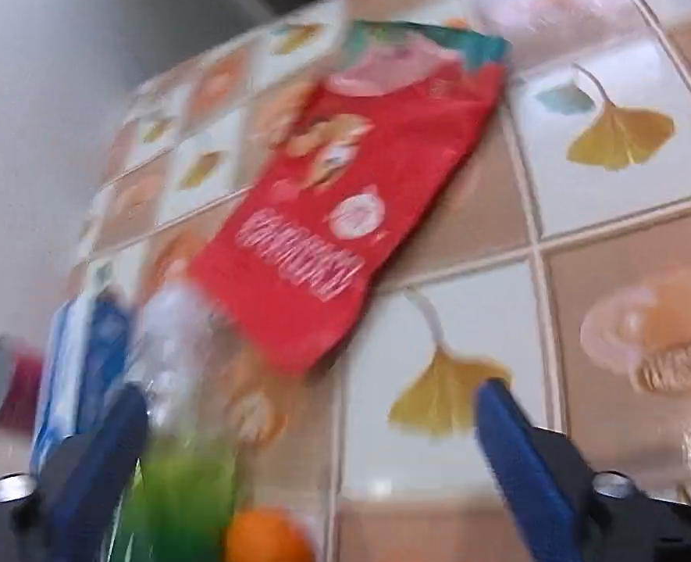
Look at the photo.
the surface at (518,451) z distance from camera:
0.094 metres
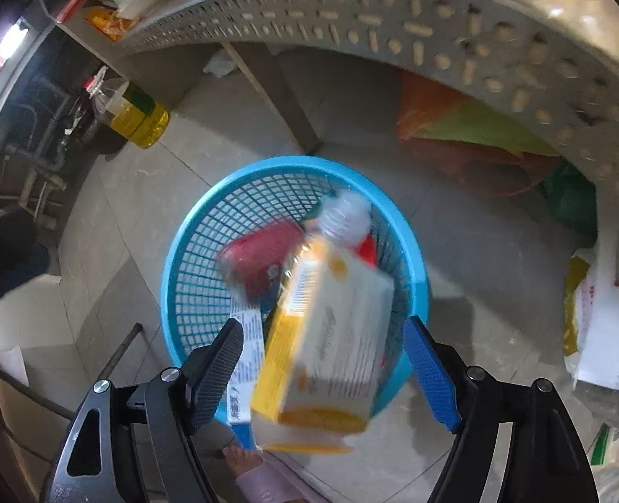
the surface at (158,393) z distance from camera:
0.064 metres
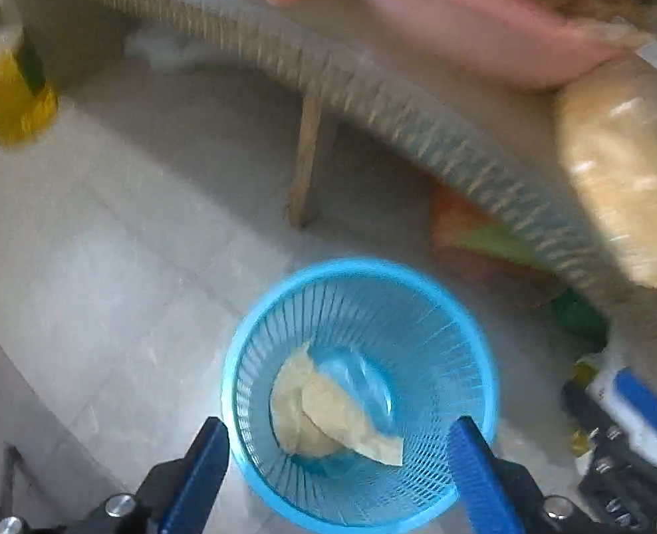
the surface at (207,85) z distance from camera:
0.763 metres
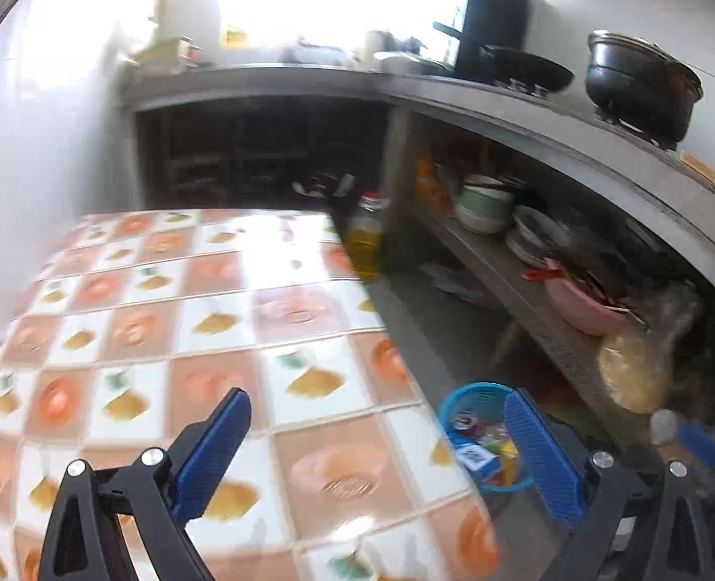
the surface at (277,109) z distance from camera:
1.260 metres
